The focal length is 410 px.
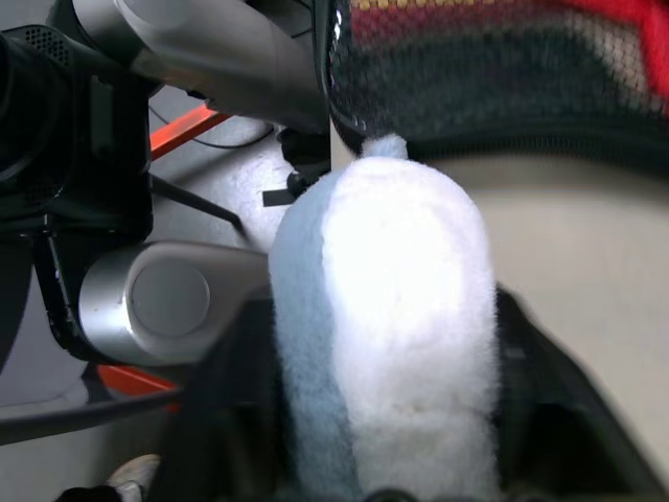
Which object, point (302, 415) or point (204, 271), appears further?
point (204, 271)

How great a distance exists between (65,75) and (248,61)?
0.17 metres

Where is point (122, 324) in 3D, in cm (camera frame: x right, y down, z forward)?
(-13.4, 4.8, 26.9)

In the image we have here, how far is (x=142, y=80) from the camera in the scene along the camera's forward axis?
1.027 feet

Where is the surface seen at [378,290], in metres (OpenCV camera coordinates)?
(0.007, 0.006, 0.061)

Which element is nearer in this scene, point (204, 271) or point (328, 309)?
point (328, 309)

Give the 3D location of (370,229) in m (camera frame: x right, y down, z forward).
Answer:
(0.007, -0.003, 0.065)

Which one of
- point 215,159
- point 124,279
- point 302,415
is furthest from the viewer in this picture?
point 215,159

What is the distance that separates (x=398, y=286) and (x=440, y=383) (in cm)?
1.5

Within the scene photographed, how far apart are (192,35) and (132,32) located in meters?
0.04

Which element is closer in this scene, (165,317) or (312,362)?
(312,362)

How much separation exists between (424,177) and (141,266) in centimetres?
25.4

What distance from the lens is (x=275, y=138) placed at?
90.7 cm

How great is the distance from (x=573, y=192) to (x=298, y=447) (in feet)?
0.51

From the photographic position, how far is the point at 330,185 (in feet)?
0.23

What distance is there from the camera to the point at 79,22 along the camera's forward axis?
293 millimetres

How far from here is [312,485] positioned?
6.1 cm

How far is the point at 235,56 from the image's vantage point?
375 mm

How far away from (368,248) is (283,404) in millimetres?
27

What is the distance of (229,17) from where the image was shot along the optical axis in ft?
1.16

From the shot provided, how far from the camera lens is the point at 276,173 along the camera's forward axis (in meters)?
0.90

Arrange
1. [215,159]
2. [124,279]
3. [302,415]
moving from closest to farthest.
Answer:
[302,415], [124,279], [215,159]

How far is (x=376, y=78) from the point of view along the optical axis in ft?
0.53
